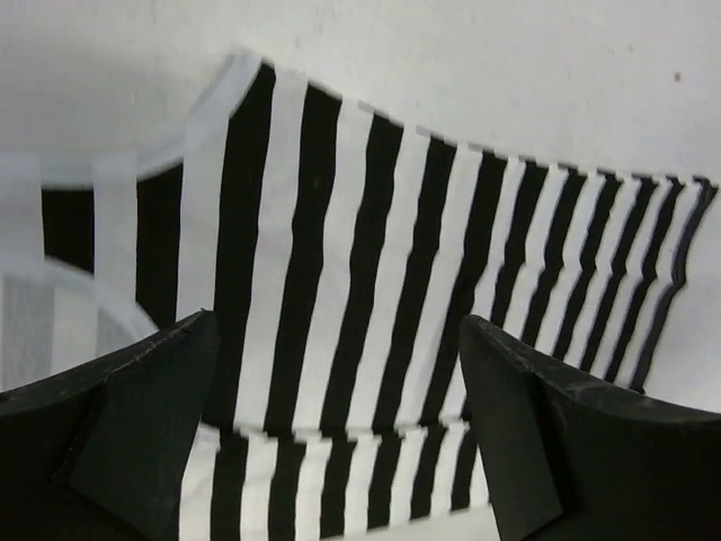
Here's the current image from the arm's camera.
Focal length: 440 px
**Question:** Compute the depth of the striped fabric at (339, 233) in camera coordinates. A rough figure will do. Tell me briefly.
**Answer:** Roughly 254mm from the viewpoint.

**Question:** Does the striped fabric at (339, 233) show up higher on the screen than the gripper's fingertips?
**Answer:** Yes.

